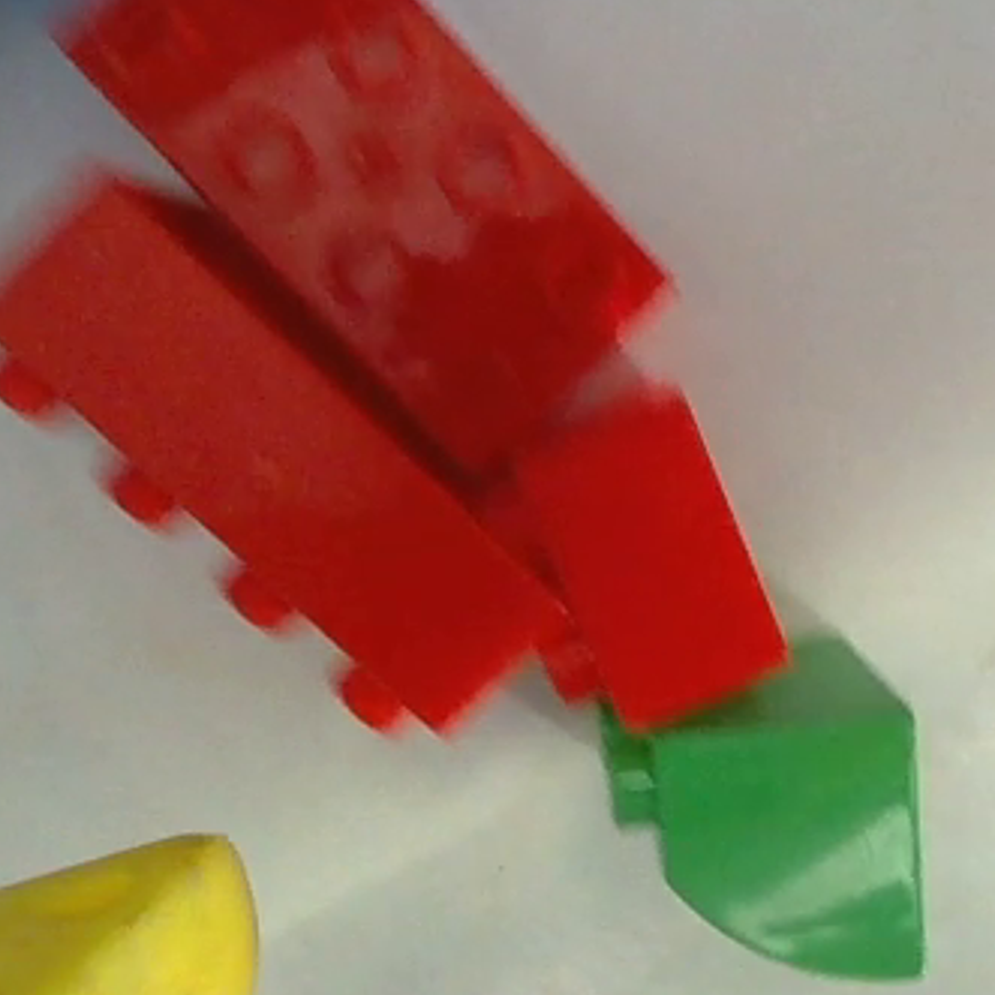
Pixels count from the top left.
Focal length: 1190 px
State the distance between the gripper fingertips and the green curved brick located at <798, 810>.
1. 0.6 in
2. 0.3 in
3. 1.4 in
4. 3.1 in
3
